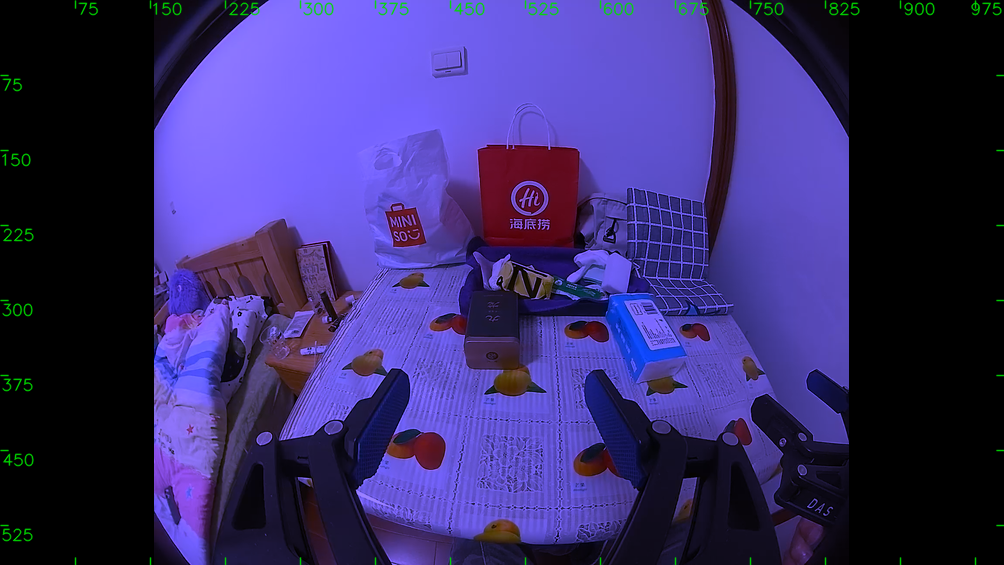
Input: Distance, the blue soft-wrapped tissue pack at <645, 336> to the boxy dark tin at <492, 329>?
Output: 24.0 cm
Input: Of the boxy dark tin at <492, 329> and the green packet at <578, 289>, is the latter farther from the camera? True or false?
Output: true
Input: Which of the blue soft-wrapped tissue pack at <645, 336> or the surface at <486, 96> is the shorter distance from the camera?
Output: the blue soft-wrapped tissue pack at <645, 336>
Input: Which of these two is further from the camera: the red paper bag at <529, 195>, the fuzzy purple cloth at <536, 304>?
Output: the red paper bag
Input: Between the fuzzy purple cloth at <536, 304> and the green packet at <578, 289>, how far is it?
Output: 11.6 cm
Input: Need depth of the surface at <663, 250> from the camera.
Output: 55.1 cm
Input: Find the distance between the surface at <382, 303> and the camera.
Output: 54.1 cm
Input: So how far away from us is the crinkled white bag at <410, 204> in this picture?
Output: 50.8 cm
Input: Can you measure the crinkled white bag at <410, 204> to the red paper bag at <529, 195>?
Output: 26.4 cm
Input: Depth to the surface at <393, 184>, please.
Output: 48.0 cm
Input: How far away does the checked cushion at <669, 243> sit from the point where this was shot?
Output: 54.8 cm
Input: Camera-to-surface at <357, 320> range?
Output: 49.7 cm
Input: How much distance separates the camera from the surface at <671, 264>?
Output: 56.2 cm
